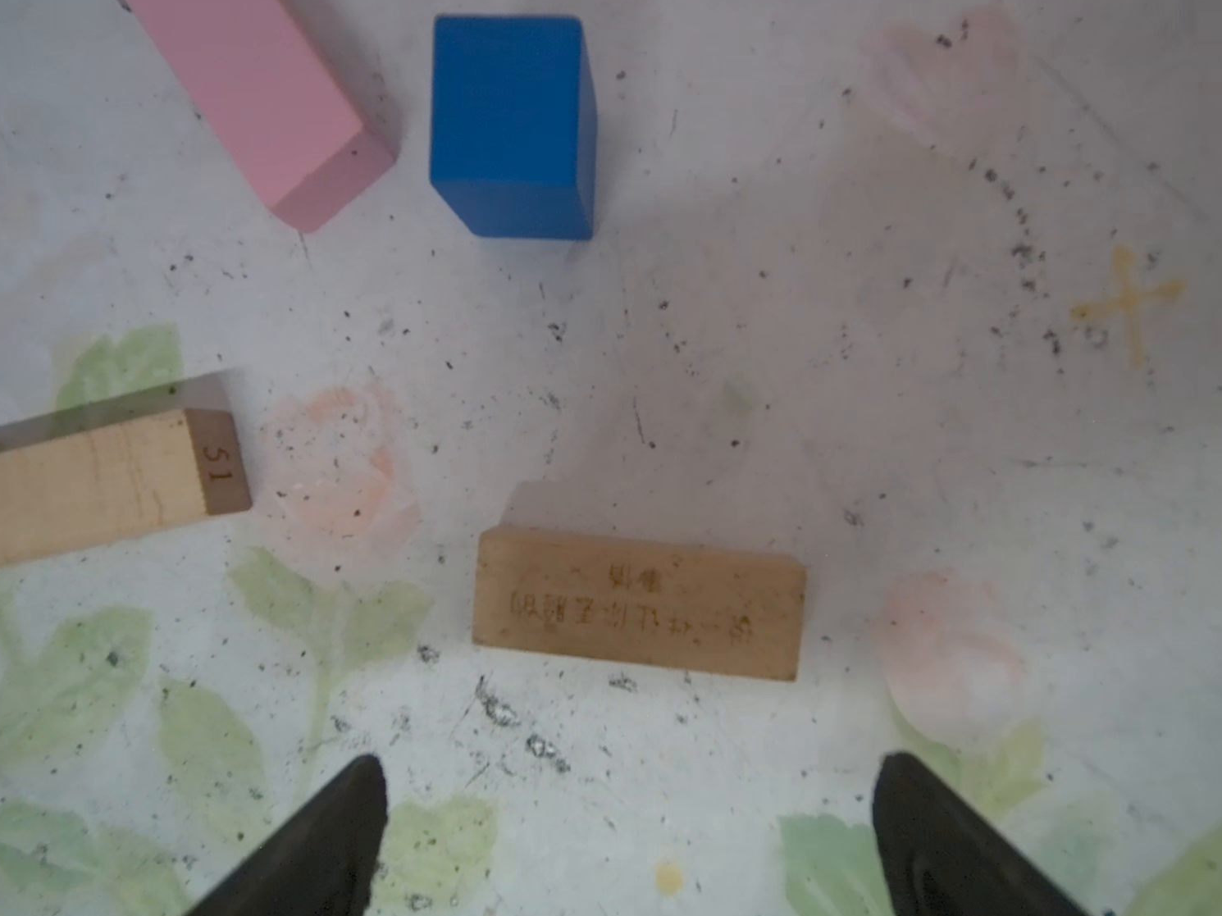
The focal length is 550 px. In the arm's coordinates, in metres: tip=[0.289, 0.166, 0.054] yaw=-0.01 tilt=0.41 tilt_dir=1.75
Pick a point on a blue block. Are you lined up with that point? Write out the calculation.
Blue block: pixel (512, 147)
Where the gripper would land: (641, 670)
Gap right in the picture ≈ -0.023 m
Gap up in the picture ≈ 0.109 m
Picture right, in the arm's axes = (cos(yaw), sin(yaw)) = (cos(-0.01), sin(-0.01)) = (1.000, -0.010)
Picture up, in the arm's axes = (-sin(yaw), cos(yaw)) = (0.010, 1.000)
Move = gap right * picture right + gap up * picture up = -0.023 * (1.000, -0.010) + 0.109 * (0.010, 1.000) = (-0.022, 0.109) m
Goal = tip + move = (0.289, 0.166) + (-0.022, 0.109) = (0.267, 0.275) m
Length of the move = sqrt((-0.022)^2 + 0.109^2) = 0.111 m
Lined up (within 0.02 m)? 0.111 >= 0.02, so no
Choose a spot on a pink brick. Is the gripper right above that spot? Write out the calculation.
Pink brick: pixel (250, 68)
Where the gripper would land: (641, 670)
Gap right in the picture ≈ -0.087 m
Gap up in the picture ≈ 0.134 m
Picture right, in the arm's axes = (cos(yaw), sin(yaw)) = (cos(-0.01), sin(-0.01)) = (1.000, -0.010)
Picture up, in the arm's axes = (-sin(yaw), cos(yaw)) = (0.010, 1.000)
Move = gap right * picture right + gap up * picture up = -0.087 * (1.000, -0.010) + 0.134 * (0.010, 1.000) = (-0.086, 0.135) m
Goal = tip + move = (0.289, 0.166) + (-0.086, 0.135) = (0.203, 0.301) m
Length of the move = sqrt((-0.086)^2 + 0.135^2) = 0.160 m
Lined up (within 0.02 m)? 0.160 >= 0.02, so no
